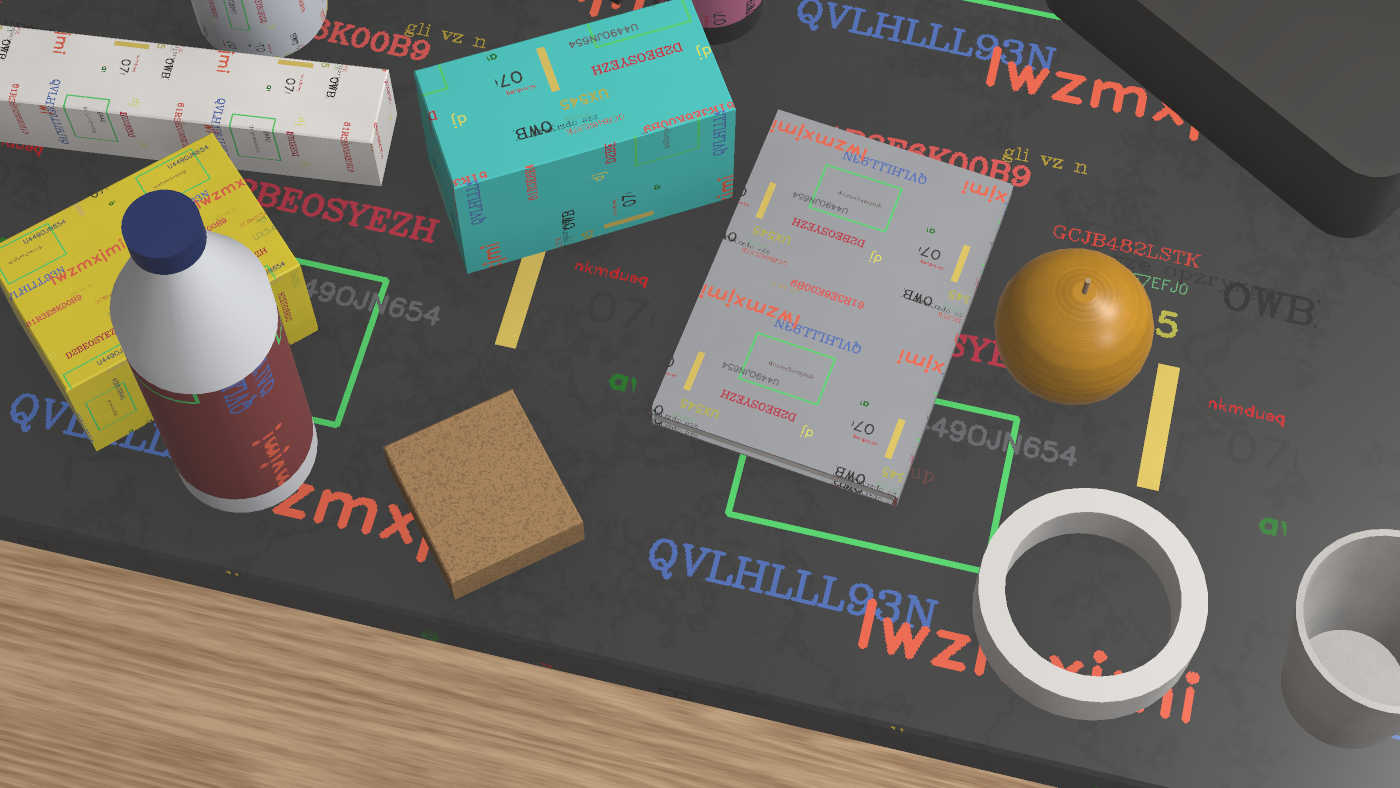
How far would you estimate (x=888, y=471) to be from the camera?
108.6 centimetres

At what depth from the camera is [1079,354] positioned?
41.84 inches

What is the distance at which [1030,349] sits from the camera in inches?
42.14

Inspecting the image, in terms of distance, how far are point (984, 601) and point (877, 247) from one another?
18.6 cm

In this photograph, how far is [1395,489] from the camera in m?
1.10

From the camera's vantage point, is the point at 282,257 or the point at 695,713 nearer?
the point at 282,257

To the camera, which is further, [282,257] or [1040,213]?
[1040,213]

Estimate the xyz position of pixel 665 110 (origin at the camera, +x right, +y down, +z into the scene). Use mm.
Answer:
(-15, -127, 1090)

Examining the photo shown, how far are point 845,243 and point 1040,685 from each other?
23.5cm

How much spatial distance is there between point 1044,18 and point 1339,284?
0.20 m

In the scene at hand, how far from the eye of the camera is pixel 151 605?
2.08m

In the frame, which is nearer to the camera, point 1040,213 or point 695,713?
point 1040,213

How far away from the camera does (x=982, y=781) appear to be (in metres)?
2.02

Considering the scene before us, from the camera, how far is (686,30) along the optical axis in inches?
43.67

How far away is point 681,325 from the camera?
3.710 ft

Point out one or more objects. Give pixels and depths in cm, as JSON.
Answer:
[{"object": "box", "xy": [484, 493], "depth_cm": 107.0}]

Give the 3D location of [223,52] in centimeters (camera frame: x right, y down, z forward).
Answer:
(-22.5, -16.1, 114.8)

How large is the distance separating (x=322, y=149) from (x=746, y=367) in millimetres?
225
